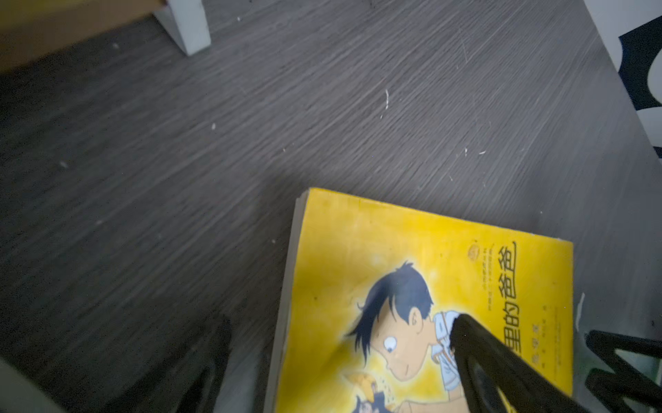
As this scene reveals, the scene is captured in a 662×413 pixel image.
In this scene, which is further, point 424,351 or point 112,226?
point 424,351

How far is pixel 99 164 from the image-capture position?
9.1cm

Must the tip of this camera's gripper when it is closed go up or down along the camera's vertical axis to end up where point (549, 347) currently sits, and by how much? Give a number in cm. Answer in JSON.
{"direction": "down", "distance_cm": 4.8}

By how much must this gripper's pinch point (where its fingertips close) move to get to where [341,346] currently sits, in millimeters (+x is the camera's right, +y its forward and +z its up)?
(2, 10, -12)

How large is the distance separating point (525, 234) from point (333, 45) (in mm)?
171

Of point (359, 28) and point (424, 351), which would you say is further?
point (359, 28)

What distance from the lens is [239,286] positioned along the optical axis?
0.106 m

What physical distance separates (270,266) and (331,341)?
43 millimetres

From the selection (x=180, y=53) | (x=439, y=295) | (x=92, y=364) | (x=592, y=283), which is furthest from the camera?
(x=592, y=283)

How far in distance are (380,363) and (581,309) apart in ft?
0.731

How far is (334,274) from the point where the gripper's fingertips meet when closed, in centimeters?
2.1

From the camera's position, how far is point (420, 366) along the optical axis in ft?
0.395

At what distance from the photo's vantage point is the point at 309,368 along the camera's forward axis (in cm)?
9.7

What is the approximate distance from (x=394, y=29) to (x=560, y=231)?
0.219 meters

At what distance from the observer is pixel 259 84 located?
0.118 meters

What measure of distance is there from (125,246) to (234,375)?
6.8 centimetres

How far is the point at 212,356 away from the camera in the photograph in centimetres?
8.7

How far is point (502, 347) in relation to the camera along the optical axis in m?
0.070

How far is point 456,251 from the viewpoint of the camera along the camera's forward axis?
0.134 m

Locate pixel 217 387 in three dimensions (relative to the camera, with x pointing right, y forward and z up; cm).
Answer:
(-4.8, 8.9, -6.9)

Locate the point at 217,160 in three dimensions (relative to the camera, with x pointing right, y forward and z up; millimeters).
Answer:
(-57, 107, 16)

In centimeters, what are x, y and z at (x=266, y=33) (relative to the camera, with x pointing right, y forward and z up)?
(-3.9, 12.2, 8.1)

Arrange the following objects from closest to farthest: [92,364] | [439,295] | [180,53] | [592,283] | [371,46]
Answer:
[92,364], [180,53], [439,295], [371,46], [592,283]

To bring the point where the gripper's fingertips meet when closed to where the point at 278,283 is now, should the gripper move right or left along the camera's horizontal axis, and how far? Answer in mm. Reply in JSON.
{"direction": "left", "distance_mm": 29}

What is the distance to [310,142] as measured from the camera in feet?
0.414

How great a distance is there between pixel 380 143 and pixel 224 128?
87mm

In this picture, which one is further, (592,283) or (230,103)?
(592,283)
